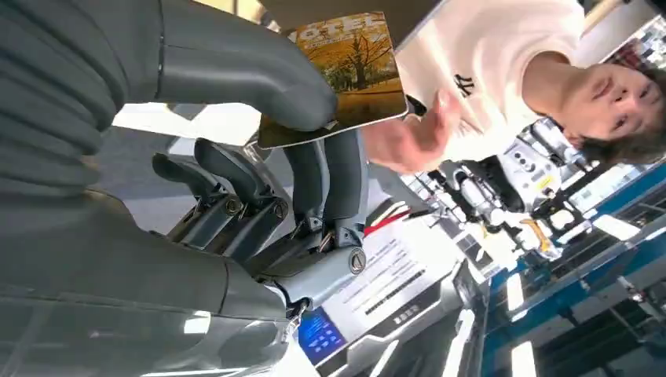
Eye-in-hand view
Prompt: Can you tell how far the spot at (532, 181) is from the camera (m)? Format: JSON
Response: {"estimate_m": 1.86}

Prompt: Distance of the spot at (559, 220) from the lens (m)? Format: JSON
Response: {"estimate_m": 1.90}

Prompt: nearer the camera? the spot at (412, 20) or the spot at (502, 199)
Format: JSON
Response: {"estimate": "spot at (412, 20)"}

